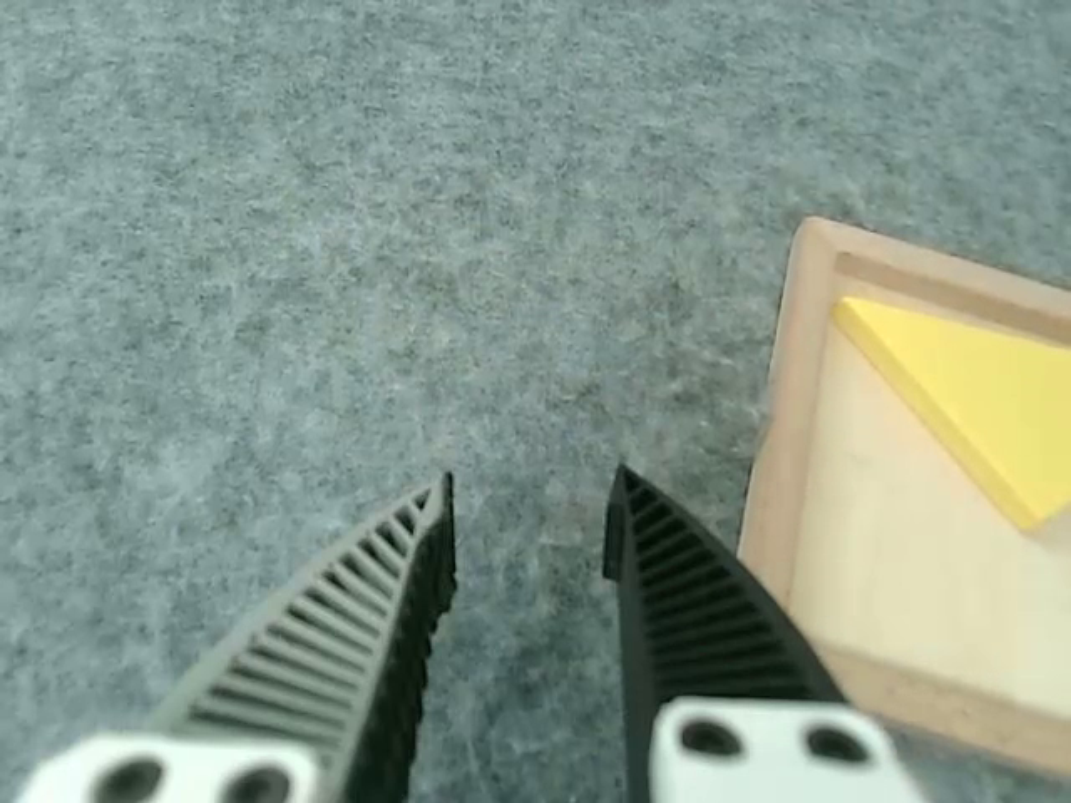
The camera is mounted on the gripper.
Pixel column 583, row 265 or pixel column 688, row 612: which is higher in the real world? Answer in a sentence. Pixel column 688, row 612 is higher.
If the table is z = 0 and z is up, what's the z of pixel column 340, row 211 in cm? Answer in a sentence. Its height is 0.0 cm.
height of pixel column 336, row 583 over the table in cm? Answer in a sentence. Its height is 5.3 cm.
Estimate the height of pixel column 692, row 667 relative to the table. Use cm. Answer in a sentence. Its height is 7.3 cm.
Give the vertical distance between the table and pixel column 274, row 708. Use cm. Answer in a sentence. It's 6.8 cm up.
